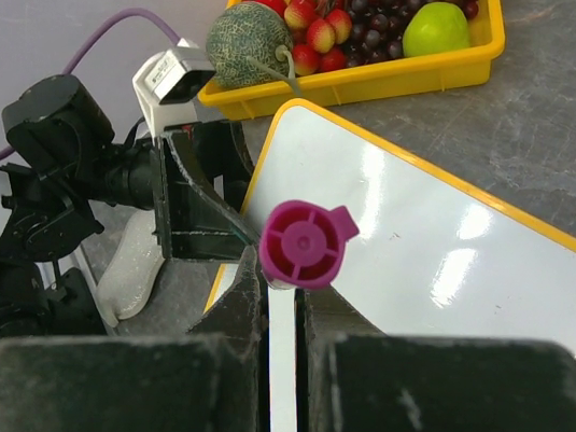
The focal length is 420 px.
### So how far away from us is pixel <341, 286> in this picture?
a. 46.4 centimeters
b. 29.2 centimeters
b

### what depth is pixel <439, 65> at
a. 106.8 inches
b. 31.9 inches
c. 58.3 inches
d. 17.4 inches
d

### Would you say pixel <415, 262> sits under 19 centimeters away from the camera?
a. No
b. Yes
a

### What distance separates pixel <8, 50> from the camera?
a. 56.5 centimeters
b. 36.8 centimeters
a

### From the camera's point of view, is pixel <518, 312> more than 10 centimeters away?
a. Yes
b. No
a

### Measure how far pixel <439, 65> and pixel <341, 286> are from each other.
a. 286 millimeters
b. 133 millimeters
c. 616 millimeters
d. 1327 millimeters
a

